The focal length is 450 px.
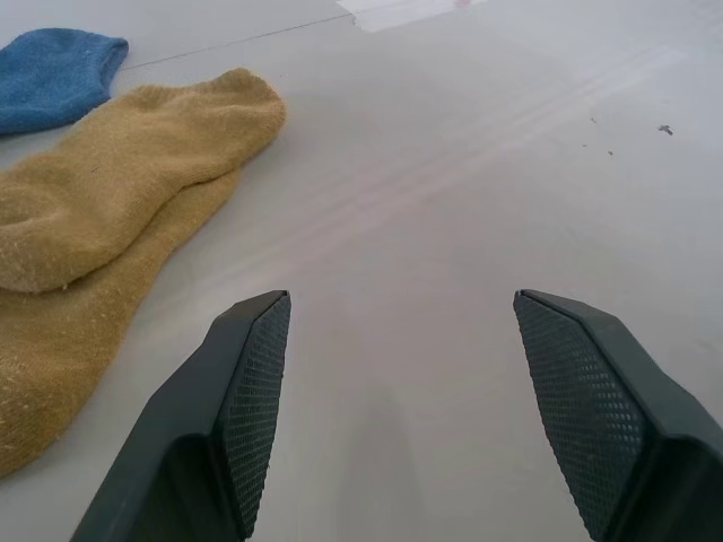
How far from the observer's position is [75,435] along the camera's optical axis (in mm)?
135

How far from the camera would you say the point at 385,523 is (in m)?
0.12

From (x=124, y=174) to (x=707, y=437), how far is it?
0.651 ft

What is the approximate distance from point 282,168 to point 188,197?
0.05 m

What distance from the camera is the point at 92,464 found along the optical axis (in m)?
0.13

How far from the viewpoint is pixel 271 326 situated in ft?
0.29

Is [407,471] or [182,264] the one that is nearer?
[407,471]

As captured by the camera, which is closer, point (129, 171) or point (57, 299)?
point (57, 299)

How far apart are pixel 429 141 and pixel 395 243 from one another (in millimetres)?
73

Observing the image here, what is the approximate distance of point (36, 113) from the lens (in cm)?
23.0

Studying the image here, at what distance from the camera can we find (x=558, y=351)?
0.08 metres

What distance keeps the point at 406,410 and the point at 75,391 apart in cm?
10.2

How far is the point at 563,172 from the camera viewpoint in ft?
0.70

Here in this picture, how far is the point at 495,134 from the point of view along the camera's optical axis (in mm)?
233

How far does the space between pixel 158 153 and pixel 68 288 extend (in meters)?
0.07

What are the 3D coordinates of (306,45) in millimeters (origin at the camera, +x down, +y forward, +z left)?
(-155, 299, 38)

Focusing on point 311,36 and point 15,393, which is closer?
point 15,393

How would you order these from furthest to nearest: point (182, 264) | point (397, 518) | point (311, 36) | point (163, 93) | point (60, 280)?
1. point (311, 36)
2. point (163, 93)
3. point (182, 264)
4. point (60, 280)
5. point (397, 518)

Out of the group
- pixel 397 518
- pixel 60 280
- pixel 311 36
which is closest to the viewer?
pixel 397 518

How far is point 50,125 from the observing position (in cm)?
23.1

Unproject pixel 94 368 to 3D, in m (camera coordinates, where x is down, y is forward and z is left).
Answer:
(0.030, 0.139, 0.085)

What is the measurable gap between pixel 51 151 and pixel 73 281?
0.238 ft

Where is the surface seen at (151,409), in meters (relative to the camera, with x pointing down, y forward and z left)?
(0.019, 0.063, 0.030)
